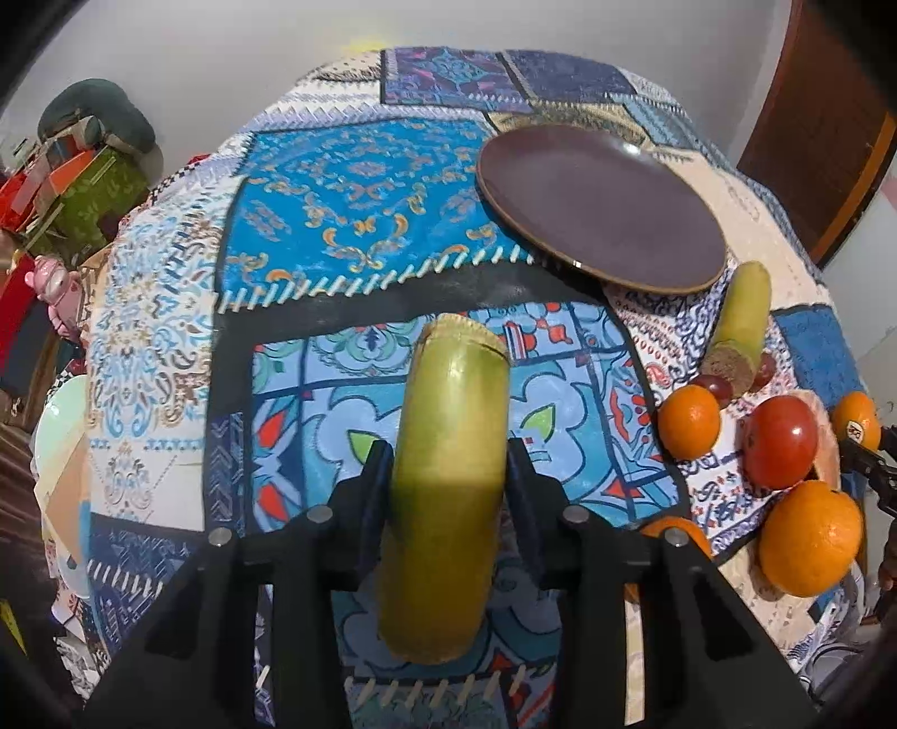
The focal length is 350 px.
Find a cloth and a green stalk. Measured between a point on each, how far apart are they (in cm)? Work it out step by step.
Cloth: pixel (348, 185), depth ≈ 21.4 cm
Green stalk: pixel (448, 465), depth ≈ 9.3 cm
Offset across the image ≈ 16.9 cm
Depth offset = 21.4 - 9.3 = 12.1 cm
Total distance = sqrt(offset across the image^2 + depth offset^2) = sqrt(16.9^2 + 12.1^2) = 20.8 cm
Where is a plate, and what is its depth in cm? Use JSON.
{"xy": [603, 208], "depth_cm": 21.5}
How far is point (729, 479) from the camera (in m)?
0.12
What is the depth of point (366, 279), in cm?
18.2
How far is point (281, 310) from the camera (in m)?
0.17
